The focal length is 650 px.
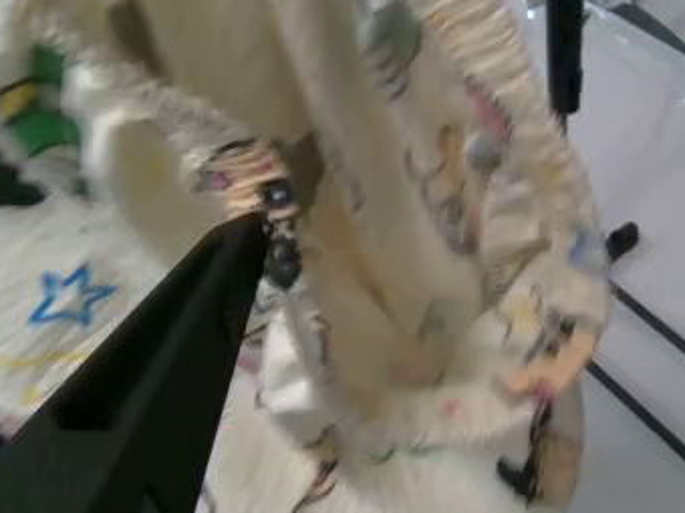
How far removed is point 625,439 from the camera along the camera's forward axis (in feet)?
3.33

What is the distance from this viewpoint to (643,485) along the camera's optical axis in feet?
3.18

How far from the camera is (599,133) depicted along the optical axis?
4.561 feet

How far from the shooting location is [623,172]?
1313 mm

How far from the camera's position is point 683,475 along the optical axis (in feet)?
3.14

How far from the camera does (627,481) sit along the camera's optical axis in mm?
981

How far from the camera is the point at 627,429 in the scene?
1023mm

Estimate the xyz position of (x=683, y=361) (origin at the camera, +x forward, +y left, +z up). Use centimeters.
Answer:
(105.8, -59.3, -18.4)

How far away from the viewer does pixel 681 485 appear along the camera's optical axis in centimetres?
95.0

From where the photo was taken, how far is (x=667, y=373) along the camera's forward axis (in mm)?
1054
